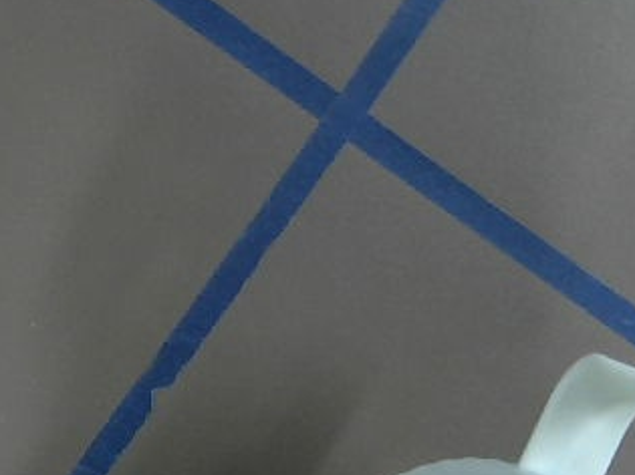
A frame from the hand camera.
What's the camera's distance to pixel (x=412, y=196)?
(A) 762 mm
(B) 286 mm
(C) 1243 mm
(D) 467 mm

B

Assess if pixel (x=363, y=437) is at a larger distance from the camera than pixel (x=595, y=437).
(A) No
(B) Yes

B

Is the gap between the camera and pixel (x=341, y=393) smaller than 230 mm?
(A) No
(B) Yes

A

